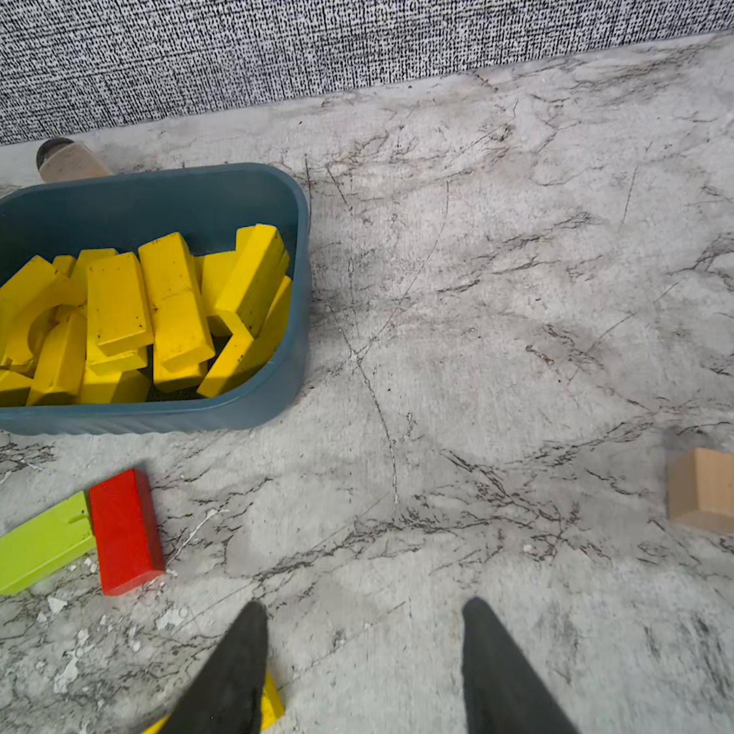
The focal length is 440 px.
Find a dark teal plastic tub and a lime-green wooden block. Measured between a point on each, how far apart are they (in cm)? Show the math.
Dark teal plastic tub: pixel (48, 221), depth ≈ 31.7 cm
Lime-green wooden block: pixel (52, 539), depth ≈ 25.5 cm
Difference across the image ≈ 20.0 cm
Depth difference = 31.7 - 25.5 = 6.2 cm
Straight-line distance = √(difference across the image² + depth difference²) = √(20.0² + 6.2²) = 20.9 cm
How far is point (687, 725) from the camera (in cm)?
19.9
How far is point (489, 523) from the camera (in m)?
0.244
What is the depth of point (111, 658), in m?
0.239
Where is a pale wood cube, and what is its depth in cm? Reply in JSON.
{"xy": [717, 490], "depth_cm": 20.9}
